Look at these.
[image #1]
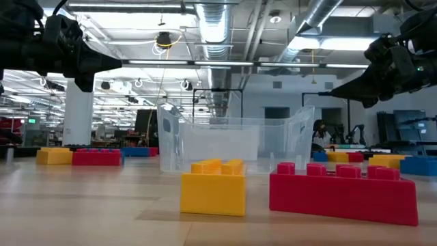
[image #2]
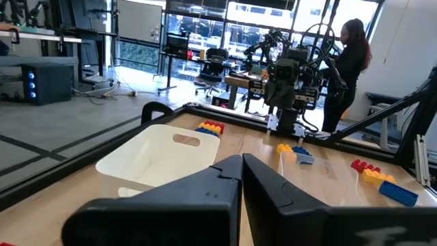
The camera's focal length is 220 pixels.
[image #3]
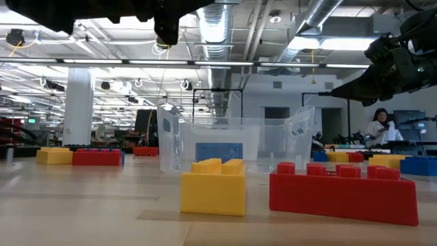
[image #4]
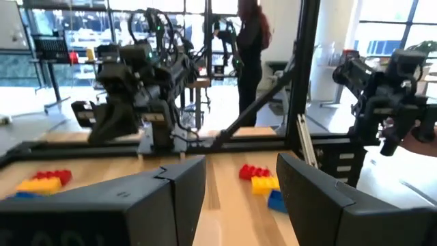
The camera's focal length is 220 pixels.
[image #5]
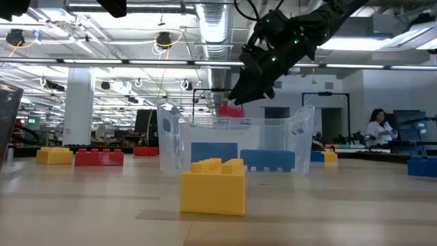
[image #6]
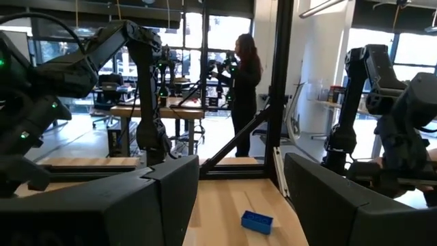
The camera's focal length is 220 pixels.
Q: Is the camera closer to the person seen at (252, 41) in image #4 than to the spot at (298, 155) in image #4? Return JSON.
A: {"answer": false}
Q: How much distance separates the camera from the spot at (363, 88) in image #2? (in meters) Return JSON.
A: {"answer_m": 4.24}
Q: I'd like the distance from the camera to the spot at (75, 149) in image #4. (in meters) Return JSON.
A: {"answer_m": 0.59}
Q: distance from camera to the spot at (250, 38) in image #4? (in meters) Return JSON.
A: {"answer_m": 2.08}
